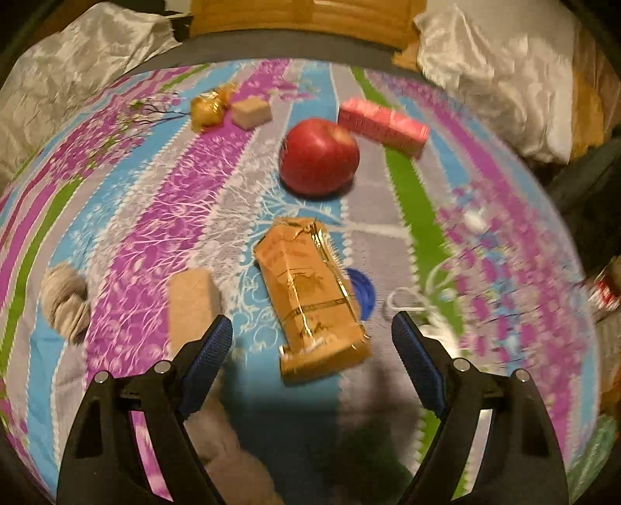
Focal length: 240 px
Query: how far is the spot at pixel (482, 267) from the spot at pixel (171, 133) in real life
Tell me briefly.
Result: It's about 421 mm.
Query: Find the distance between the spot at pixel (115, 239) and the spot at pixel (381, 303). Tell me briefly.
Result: Straight line: 234 mm.
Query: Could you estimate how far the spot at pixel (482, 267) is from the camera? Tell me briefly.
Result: 197 mm, roughly.
